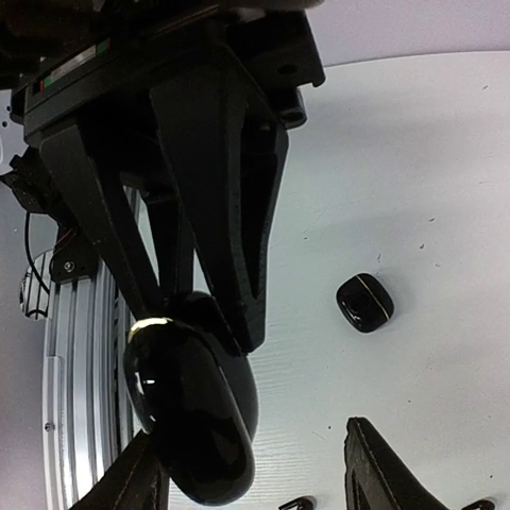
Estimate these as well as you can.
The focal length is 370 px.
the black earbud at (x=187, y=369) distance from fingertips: 0.03 meters.
